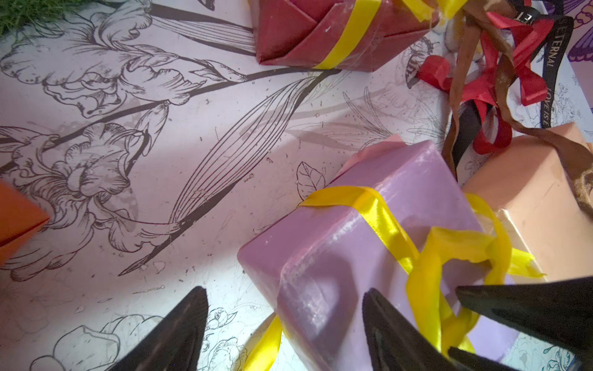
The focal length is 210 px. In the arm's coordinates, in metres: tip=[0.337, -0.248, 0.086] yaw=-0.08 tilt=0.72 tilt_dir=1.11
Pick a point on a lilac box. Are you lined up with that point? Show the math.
Lilac box: pixel (318, 259)
Going straight down, the gripper lands at: (286, 299)
Offset right in the image ≈ 0.014 m
Offset up in the image ≈ 0.016 m
Image right, in the arm's axes = (cos(yaw), sin(yaw)) = (cos(-0.08), sin(-0.08)) = (0.997, -0.080)
Image up, in the arm's axes = (-sin(yaw), cos(yaw)) = (0.080, 0.997)
Move = offset right * image right + offset up * image up = 0.014 * (0.997, -0.080) + 0.016 * (0.080, 0.997) = (0.015, 0.015) m
New position = tip + move = (0.337, -0.248) + (0.015, 0.015) = (0.352, -0.233) m
Length of the move = sqrt(0.015^2 + 0.015^2) = 0.021 m
Lined up (within 0.02 m)? 0.021 >= 0.02, so no
